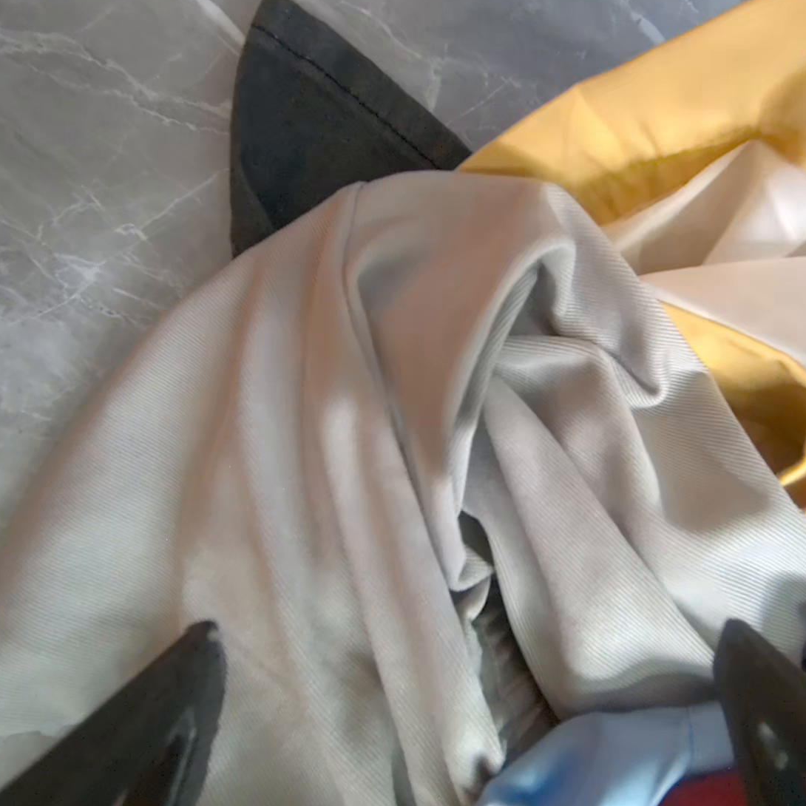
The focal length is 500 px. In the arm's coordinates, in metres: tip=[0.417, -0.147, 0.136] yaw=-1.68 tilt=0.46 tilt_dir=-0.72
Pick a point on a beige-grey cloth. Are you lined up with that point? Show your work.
Beige-grey cloth: at (318, 431)
Where the gripper would land: (433, 572)
Error right in the picture ~ -0.026 m
Error up in the picture ~ 0.030 m
Picture right, in the arm's axes = (cos(yaw), sin(yaw)) = (cos(-1.68), sin(-1.68)) = (-0.109, -0.994)
Picture up, in the arm's axes = (-sin(yaw), cos(yaw)) = (0.994, -0.109)
Move = error right * picture right + error up * picture up = -0.026 * (-0.109, -0.994) + 0.030 * (0.994, -0.109) = (0.033, 0.023) m
Goal = tip + move = (0.417, -0.147) + (0.033, 0.023) = (0.450, -0.124) m
Length of the move = sqrt(0.033**2 + 0.023**2) = 0.040 m
Lined up (within 0.02 m)? 0.040 >= 0.02, so no
